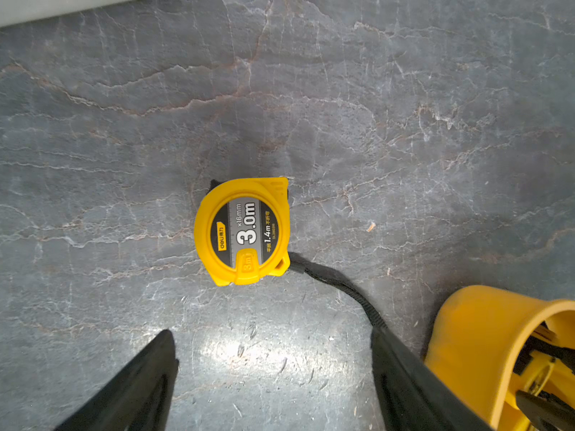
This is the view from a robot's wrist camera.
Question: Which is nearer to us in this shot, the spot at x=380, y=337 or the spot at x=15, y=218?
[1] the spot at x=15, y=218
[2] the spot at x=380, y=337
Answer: 2

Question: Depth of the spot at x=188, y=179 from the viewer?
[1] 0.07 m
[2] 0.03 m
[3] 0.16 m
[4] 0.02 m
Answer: 3

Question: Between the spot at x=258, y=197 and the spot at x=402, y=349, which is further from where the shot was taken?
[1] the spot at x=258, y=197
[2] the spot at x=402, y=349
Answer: 1

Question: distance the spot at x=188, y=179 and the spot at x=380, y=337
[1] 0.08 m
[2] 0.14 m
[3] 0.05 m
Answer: 2

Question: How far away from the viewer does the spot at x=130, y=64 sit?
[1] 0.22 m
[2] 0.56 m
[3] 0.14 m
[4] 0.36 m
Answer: 3

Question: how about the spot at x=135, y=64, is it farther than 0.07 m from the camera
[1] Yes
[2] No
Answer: 1

